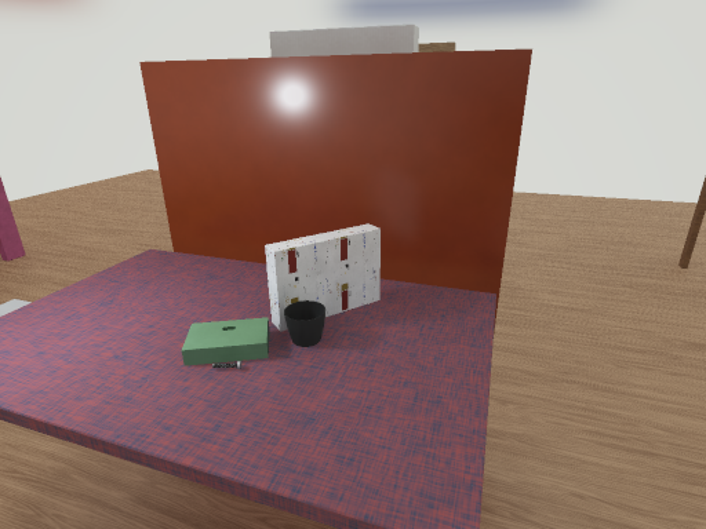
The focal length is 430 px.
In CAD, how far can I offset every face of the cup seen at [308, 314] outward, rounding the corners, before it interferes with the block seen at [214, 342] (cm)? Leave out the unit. 3.7
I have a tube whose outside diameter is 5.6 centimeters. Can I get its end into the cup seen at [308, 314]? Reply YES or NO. YES.
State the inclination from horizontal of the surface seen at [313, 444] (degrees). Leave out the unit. 0
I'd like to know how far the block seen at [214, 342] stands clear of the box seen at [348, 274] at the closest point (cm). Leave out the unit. 1.8
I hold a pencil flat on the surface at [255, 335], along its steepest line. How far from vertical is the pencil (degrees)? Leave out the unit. 90
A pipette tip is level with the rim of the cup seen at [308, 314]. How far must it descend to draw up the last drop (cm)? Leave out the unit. 6.2
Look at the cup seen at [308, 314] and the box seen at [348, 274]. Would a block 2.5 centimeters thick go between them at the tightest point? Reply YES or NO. NO.
